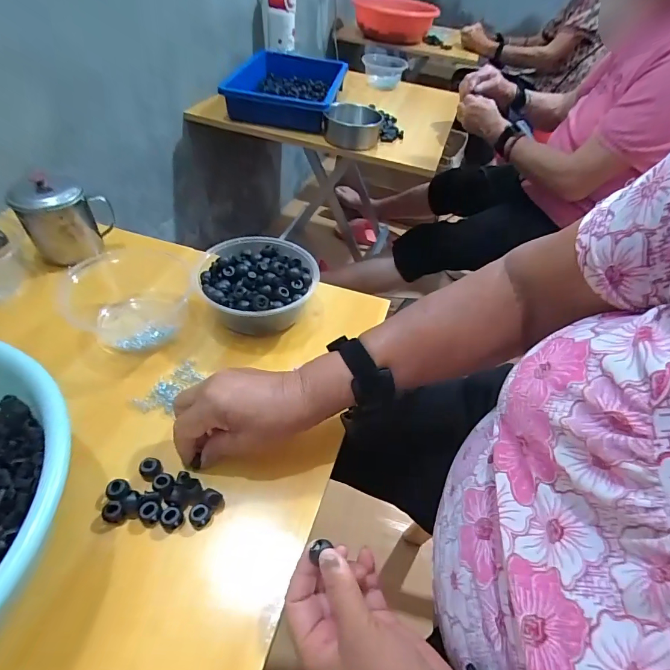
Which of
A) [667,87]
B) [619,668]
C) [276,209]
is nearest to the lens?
[619,668]

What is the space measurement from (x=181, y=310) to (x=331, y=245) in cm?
115.1

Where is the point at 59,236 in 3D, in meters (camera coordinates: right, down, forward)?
(-0.348, -0.122, 0.526)

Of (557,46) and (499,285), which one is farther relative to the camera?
(557,46)

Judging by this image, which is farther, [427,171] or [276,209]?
[276,209]

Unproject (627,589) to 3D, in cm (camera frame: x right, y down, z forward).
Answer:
(12.9, 11.2, 16.5)

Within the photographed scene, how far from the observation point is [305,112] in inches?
35.66

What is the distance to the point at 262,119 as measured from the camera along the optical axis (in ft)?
3.07

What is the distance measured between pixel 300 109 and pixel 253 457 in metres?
0.81

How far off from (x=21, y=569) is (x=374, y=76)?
54.47 inches

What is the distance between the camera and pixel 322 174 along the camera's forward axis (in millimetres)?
1155

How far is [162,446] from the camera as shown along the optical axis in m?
0.37

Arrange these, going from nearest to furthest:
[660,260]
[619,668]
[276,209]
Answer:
[619,668]
[660,260]
[276,209]

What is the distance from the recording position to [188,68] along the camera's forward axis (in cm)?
113.3

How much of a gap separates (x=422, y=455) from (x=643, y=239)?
31.5 cm

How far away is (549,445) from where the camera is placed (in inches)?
8.33

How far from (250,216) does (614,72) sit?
101.6 centimetres

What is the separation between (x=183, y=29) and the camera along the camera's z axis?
1024mm

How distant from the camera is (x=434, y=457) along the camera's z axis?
0.46 metres

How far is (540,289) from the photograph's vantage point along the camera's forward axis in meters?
0.30

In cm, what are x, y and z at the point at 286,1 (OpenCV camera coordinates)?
(-11.8, -83.3, 105.9)

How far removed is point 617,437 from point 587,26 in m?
1.96

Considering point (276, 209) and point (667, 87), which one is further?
point (276, 209)
